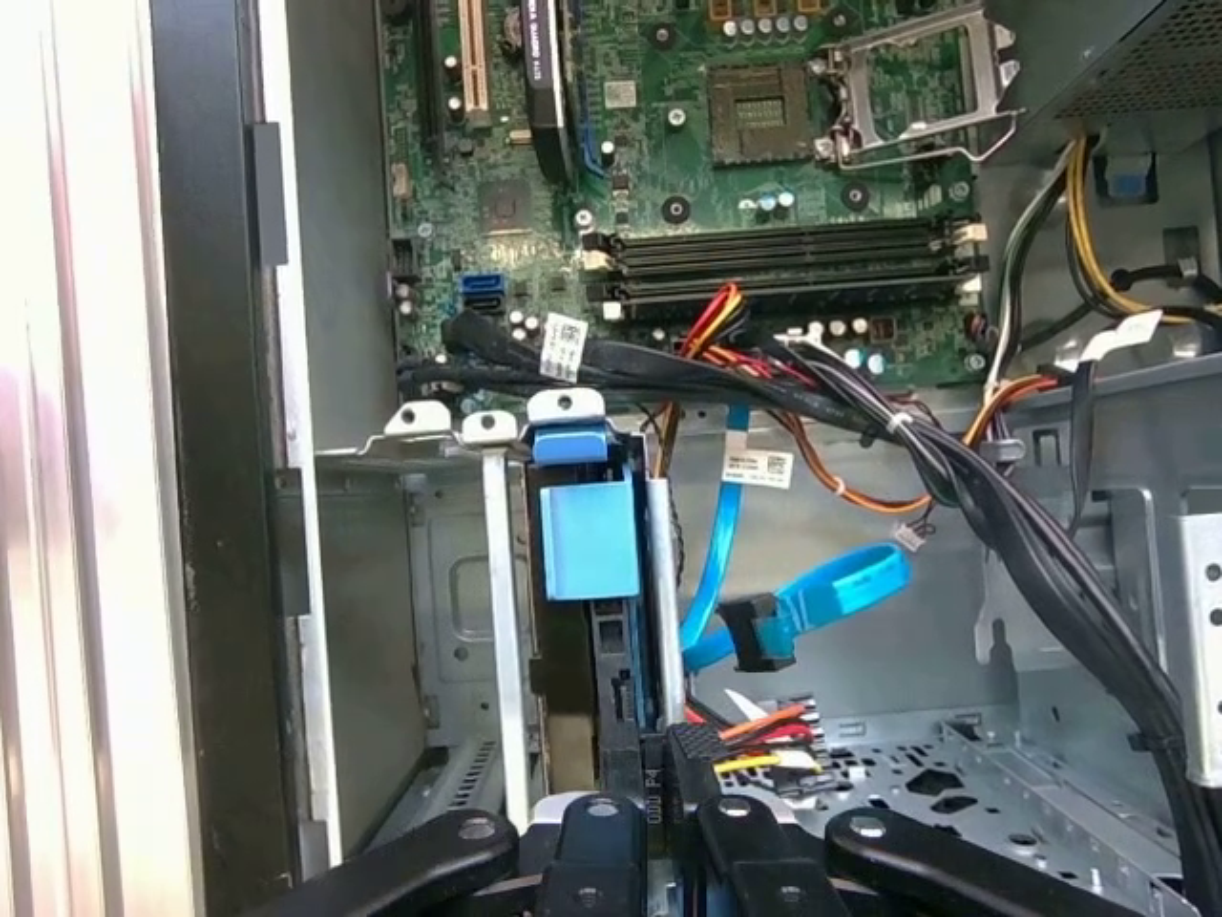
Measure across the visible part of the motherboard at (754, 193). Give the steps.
Real size ≈ 24.4 cm
Endpoints: (388, 193), (974, 193)
Size in the image = 974 − 388 = 586 px
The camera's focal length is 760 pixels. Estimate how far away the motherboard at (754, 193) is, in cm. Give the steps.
Depth = focal length × real size ÷ size in the image = 760 × 24.4 ÷ 586 = 31.6 cm
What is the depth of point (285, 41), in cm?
16.9
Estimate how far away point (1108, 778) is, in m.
0.26
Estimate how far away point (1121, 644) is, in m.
0.20
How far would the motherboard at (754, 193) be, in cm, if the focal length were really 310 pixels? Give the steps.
Depth = focal length × real size ÷ size in the image = 310 × 24.4 ÷ 586 = 12.9 cm
